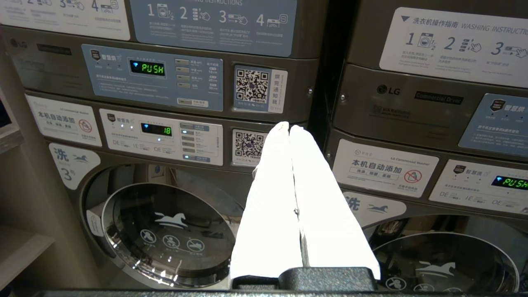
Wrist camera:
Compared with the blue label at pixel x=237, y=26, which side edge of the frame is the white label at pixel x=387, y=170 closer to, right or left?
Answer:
right
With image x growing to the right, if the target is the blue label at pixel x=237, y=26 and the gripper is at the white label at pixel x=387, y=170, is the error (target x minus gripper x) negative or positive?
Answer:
negative
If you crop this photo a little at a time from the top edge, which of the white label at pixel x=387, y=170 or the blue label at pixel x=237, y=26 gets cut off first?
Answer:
the blue label
